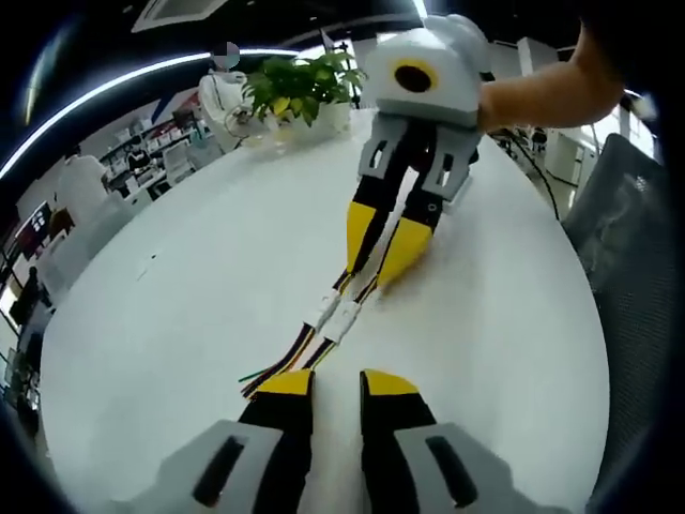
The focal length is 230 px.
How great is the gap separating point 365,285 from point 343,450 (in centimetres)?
11.9

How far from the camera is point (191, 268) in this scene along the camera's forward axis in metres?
0.24

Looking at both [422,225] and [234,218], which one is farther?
[234,218]

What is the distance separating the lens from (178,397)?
0.382 feet

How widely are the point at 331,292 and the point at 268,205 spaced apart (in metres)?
0.22

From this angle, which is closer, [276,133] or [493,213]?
[493,213]

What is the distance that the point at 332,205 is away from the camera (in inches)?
11.08

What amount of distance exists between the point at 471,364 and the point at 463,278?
7.2 centimetres

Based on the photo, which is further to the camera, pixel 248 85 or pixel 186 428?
pixel 248 85

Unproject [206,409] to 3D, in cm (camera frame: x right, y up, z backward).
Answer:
(-9.3, -9.8, -11.1)

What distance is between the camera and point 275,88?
1.495ft

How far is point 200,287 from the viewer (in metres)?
0.21

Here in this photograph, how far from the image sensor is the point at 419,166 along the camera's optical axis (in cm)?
17.2

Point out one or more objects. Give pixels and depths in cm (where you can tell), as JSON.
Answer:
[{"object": "potted plant", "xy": [300, 86], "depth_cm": 45.9}, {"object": "white round table", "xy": [193, 268], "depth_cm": 23.5}, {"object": "mesh chair", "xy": [630, 215]}]

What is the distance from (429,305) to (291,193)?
10.80 inches

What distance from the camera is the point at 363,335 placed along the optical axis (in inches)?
5.62

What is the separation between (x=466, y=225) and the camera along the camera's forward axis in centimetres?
21.0

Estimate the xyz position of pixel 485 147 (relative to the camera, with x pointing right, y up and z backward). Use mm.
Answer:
(374, 308, -436)
